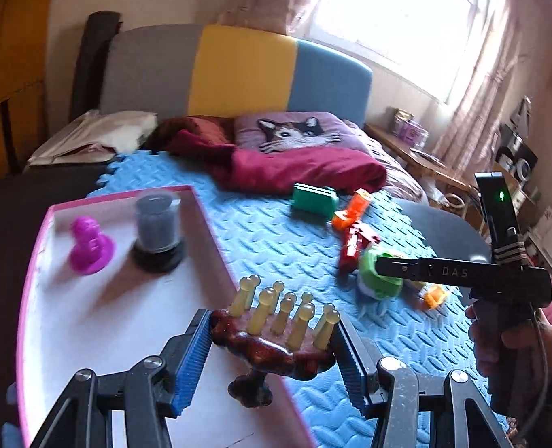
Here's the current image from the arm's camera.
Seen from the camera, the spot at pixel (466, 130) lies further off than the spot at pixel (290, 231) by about 91 centimeters.
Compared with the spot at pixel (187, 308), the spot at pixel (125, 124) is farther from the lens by 35 centimeters.
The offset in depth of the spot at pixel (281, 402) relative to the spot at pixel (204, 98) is -68 centimeters.
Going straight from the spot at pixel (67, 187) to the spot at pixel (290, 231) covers 38 centimeters.
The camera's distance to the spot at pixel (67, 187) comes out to 31 centimeters.
